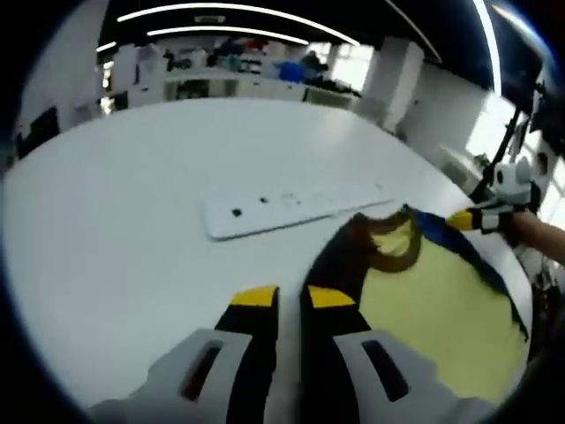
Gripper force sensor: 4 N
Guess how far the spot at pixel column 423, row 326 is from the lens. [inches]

Maybe 4.4 in.

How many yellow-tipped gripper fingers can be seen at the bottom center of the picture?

Two

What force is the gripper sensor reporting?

The gripper force sensor reads 4 N.

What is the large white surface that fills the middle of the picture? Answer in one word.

Table

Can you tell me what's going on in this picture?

A gripper with yellow-tipped fingers is over a white table where a yellow, brown and blue piece of fabric lies near a white strip, with another gripper at the right and a bright room behind.

